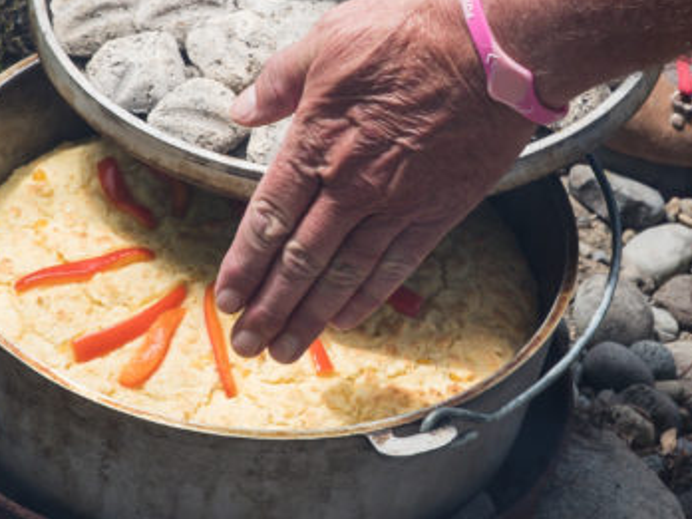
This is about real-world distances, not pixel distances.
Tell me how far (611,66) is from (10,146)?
1.39 metres

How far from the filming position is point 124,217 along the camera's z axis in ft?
9.89

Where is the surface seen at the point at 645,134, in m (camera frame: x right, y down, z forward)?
(0.77, -0.32, 3.85)

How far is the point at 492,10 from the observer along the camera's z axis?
228 cm

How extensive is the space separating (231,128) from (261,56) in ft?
0.61

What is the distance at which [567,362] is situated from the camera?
2.57 m

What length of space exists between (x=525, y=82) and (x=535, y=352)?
53 centimetres

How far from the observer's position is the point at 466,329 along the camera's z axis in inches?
115

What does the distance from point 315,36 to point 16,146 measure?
38.5 inches

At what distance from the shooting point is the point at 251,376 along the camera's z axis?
278cm

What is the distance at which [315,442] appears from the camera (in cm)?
238

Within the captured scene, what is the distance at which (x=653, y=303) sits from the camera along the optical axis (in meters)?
3.66

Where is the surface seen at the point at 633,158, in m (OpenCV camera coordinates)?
(0.76, -0.27, 3.94)

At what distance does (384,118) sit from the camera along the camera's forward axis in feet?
7.68

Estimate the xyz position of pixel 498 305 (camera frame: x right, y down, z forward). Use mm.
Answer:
(304, 91, 2997)

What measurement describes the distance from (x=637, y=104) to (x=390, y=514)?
0.90 meters

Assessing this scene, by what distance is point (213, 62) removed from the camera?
274cm

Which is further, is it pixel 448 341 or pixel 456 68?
pixel 448 341

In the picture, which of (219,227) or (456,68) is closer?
(456,68)

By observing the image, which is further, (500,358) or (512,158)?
(500,358)

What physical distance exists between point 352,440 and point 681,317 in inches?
57.8
